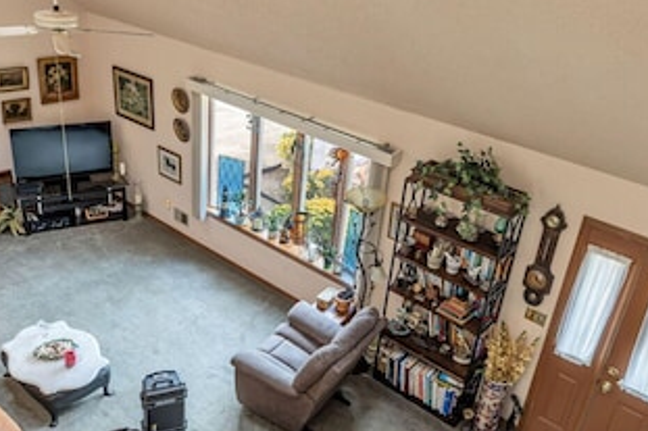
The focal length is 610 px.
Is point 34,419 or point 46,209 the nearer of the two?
point 34,419

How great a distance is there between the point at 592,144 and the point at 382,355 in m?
2.51

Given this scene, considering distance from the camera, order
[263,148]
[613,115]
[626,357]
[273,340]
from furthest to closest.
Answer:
1. [263,148]
2. [273,340]
3. [626,357]
4. [613,115]

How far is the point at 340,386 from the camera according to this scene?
17.0 feet

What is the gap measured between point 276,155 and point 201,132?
87 cm

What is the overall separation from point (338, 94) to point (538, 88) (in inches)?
84.9

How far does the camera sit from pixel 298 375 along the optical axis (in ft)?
14.7

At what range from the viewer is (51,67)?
23.7ft

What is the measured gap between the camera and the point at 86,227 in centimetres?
733

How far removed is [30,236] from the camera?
23.0ft

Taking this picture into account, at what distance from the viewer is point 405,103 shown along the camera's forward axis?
459 cm

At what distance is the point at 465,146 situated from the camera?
460 cm

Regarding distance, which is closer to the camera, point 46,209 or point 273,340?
point 273,340

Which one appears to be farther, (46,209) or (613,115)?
(46,209)

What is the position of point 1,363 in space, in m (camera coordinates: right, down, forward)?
(-2.74, 1.25, 5.18)

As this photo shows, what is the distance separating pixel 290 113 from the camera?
5.49 m

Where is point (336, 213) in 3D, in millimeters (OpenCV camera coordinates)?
(118, -21, 5821)

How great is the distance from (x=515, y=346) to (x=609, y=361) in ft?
2.14

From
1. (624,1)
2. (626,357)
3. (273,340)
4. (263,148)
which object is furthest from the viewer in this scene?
(263,148)

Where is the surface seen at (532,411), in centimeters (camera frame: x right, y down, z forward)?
(165, 155, 485)

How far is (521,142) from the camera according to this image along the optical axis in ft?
14.0

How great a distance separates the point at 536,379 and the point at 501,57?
2.75 m

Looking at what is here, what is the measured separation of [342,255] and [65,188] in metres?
3.66
